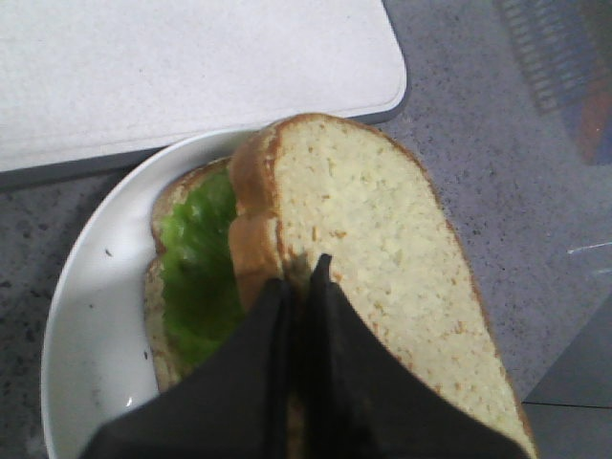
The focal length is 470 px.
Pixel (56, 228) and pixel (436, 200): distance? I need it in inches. 5.7 in
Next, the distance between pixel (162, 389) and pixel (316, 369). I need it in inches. 3.2 in
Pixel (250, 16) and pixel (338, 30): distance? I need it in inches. 2.5 in
